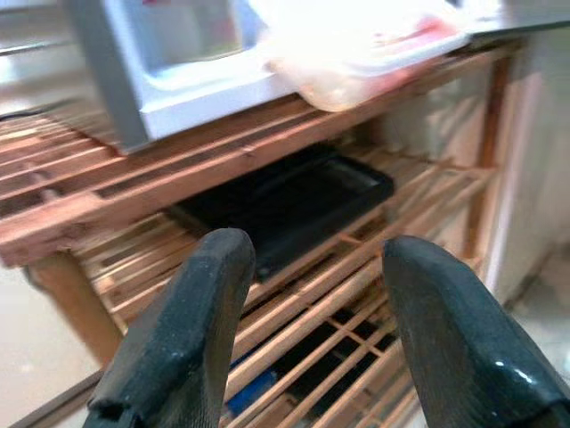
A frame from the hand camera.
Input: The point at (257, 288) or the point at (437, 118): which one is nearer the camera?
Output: point at (257, 288)
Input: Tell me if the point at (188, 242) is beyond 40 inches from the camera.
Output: No.
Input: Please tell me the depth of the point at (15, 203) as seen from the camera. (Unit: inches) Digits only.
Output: 8.5
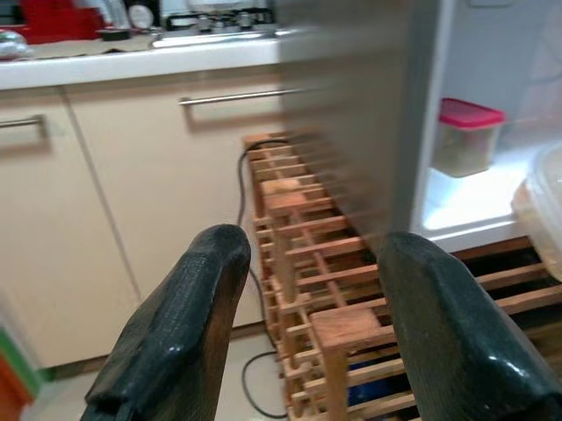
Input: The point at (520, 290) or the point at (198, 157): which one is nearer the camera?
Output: point at (520, 290)
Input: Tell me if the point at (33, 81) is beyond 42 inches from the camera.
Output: No.
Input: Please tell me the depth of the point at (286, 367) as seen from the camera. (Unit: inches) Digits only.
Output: 25.1
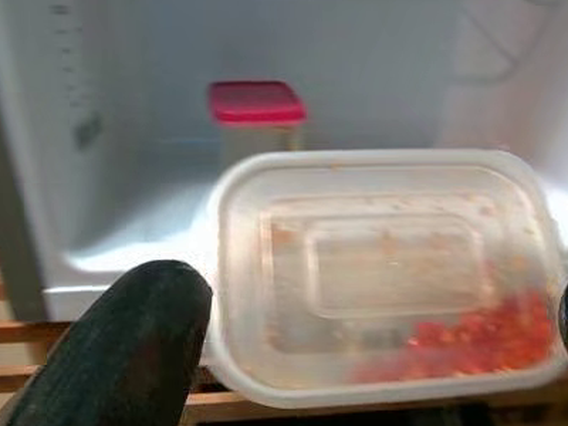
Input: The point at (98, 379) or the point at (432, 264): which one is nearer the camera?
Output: point at (98, 379)
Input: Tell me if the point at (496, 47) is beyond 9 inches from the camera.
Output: Yes.
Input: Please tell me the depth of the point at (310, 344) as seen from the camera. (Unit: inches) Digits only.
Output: 10.6
